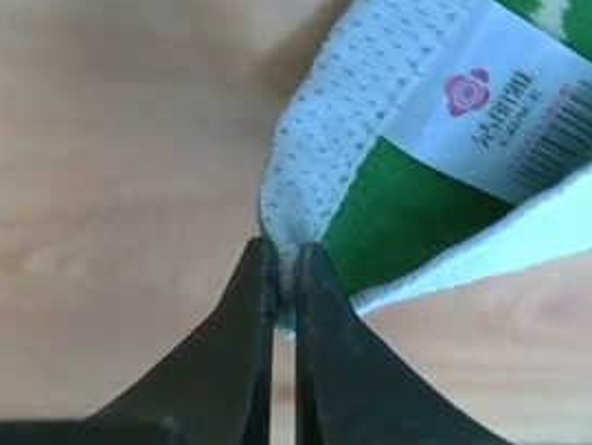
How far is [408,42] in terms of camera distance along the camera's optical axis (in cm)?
14.2

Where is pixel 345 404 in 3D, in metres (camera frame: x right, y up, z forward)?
(0.005, -0.017, 0.081)

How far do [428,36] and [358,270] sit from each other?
0.050 meters

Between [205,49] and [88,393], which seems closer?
[205,49]

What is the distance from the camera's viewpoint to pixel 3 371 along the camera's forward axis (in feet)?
0.692

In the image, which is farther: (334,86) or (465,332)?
(465,332)

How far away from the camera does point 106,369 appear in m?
0.219

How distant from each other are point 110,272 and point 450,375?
0.117 metres

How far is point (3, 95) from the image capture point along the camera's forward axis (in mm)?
143

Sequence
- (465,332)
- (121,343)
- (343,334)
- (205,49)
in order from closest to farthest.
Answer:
(343,334)
(205,49)
(121,343)
(465,332)

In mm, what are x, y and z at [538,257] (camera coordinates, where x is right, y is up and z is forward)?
(49, -7, 175)

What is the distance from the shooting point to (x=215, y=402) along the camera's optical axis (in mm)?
82

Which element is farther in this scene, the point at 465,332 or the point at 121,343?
the point at 465,332

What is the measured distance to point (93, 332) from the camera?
0.205 m

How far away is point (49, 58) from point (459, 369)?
6.41 inches

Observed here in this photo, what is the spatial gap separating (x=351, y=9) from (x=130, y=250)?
0.075 metres

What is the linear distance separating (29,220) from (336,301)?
0.081 meters

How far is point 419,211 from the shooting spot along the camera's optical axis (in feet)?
0.546

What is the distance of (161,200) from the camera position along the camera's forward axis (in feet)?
0.564

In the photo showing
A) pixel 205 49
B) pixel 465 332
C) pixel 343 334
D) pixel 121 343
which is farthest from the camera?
pixel 465 332

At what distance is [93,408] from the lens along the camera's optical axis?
0.235m

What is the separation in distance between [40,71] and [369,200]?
6.4 centimetres

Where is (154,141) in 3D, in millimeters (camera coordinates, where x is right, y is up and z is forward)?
(-26, 15, 158)
